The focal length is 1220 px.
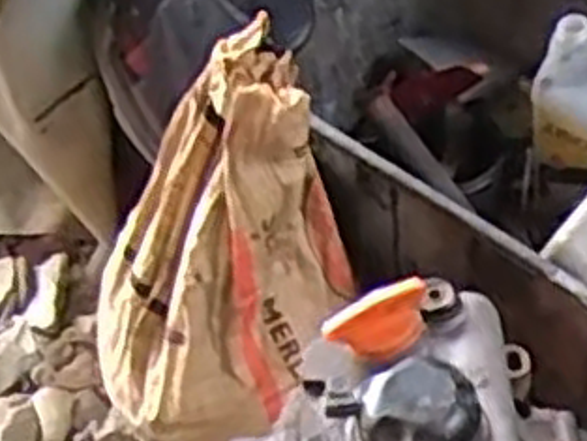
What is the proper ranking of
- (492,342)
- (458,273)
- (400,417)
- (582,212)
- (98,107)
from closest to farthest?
(400,417) < (492,342) < (582,212) < (458,273) < (98,107)

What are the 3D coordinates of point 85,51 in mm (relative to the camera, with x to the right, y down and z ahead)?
(-247, -201, 1468)

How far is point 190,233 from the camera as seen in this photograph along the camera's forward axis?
1.231 metres

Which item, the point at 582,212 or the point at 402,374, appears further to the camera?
the point at 582,212

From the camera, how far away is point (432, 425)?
0.720 meters

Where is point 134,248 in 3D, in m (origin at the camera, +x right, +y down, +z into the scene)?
(-0.168, 0.030, 1.301)

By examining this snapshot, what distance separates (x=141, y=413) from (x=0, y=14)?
0.452 meters

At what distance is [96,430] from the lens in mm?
1532

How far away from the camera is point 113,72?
1351 mm

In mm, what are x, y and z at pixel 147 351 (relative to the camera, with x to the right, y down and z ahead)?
(-155, 139, 1310)

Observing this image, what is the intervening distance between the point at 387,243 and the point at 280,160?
253 millimetres

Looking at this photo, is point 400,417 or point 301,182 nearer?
point 400,417

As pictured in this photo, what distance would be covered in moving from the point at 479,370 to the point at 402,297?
0.070 meters

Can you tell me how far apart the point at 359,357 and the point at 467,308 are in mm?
88

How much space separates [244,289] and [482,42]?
521 millimetres

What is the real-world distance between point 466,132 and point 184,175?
461 millimetres

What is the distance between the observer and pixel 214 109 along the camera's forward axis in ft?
3.932

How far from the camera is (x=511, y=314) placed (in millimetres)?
1215

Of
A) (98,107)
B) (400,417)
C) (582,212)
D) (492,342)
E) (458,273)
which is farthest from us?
(98,107)

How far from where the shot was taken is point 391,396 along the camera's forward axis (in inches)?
28.79

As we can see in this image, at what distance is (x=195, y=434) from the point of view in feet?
4.185

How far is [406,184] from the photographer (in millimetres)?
1286

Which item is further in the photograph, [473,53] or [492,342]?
[473,53]
